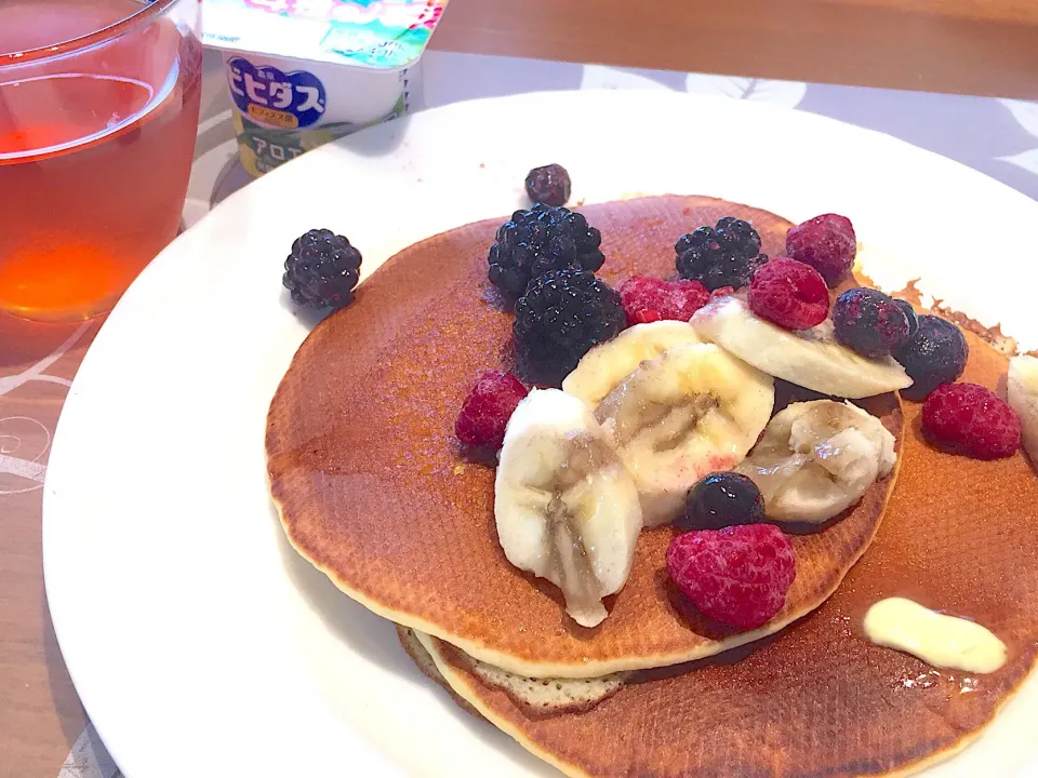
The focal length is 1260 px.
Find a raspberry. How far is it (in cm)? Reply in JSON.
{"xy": [734, 572], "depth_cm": 21.1}
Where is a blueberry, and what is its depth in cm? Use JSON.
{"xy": [932, 356], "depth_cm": 25.3}
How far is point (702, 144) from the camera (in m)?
0.32
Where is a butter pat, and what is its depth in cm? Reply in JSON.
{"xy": [934, 636], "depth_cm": 22.0}
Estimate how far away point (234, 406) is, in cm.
25.9
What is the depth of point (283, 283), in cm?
27.8
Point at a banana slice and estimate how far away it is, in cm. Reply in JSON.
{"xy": [566, 501], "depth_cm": 21.9}
